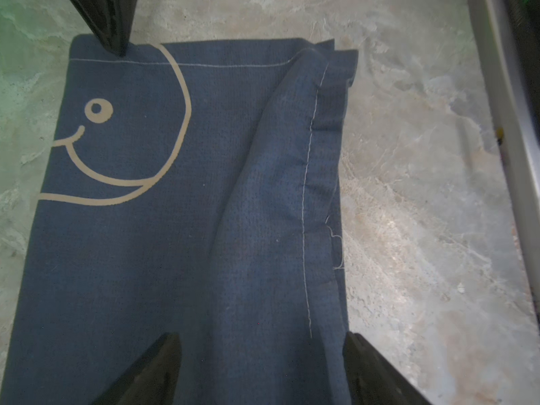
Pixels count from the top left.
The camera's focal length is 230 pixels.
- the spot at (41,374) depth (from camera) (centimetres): 14.2
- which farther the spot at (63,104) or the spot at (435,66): spot at (63,104)
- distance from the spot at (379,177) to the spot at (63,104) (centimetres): 25.5
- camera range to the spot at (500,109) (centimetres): 15.0
